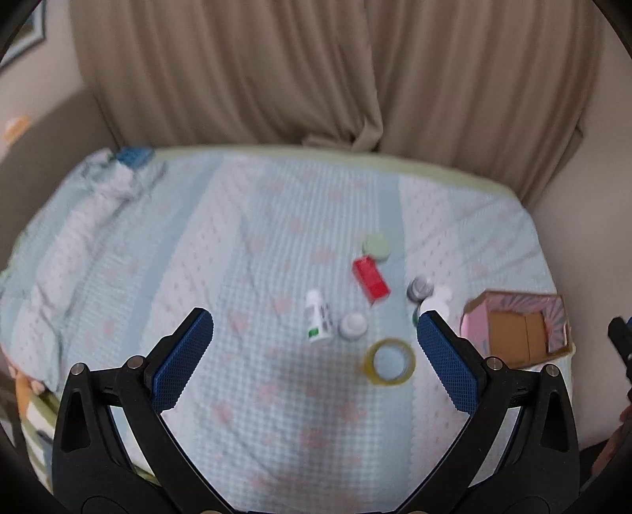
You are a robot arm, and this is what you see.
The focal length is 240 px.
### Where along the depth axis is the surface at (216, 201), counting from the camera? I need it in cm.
It's roughly 64.2 centimeters from the lens.

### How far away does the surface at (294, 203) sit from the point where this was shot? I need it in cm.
It's 64.2 centimeters away.

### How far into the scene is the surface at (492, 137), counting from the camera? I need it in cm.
Close to 71.0 centimeters.

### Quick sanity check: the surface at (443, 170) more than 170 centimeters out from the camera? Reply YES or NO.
NO

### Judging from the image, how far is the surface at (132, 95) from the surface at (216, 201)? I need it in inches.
It's about 32.0 inches.

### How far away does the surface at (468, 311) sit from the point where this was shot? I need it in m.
The depth is 0.459 meters.

